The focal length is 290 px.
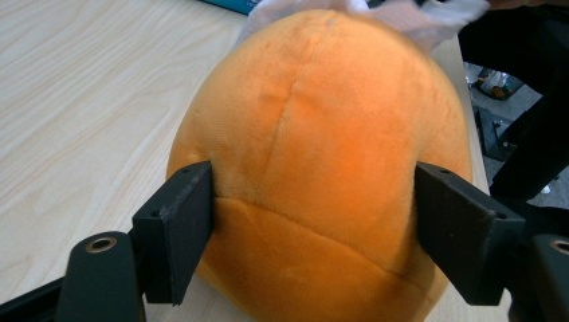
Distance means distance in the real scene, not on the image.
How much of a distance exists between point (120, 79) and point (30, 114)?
5.9 cm

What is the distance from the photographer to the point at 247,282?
0.086 metres

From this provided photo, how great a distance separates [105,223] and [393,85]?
0.490 feet

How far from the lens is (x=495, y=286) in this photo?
0.205ft

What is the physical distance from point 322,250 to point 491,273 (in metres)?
0.037

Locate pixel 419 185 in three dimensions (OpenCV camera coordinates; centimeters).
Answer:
(3.9, 0.7, 8.3)

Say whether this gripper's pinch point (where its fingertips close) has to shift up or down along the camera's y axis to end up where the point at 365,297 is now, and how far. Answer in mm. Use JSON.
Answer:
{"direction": "down", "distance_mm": 29}

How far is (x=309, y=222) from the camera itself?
0.252 feet

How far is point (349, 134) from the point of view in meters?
0.078

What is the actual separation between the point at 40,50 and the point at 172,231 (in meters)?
0.246

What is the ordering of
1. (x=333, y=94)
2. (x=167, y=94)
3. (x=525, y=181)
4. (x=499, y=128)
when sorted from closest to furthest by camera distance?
(x=333, y=94), (x=167, y=94), (x=525, y=181), (x=499, y=128)

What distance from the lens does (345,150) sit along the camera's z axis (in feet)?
0.252

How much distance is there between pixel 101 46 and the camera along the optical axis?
0.768 feet

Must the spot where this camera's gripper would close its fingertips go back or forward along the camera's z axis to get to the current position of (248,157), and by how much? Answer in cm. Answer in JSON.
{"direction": "back", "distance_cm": 3.1}

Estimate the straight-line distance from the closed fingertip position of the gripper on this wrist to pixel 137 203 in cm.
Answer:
10.1

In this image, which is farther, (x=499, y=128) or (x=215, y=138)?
(x=499, y=128)

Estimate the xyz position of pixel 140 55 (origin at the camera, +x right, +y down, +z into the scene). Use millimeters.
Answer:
(-117, -85, 234)

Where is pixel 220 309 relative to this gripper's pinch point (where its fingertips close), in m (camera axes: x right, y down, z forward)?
(-0.039, 0.060, 0.019)

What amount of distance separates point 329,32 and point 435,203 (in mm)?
58

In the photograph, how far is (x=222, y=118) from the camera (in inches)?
3.45

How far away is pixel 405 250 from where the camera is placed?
0.081 metres

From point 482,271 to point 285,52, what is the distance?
0.248ft

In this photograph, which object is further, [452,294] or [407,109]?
[452,294]

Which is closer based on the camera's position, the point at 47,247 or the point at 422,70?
the point at 422,70

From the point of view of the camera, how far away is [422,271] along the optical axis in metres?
0.084

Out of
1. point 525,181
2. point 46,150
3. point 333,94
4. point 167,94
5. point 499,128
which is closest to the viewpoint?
point 333,94

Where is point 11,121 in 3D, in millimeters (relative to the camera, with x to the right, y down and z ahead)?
(-168, -25, 178)
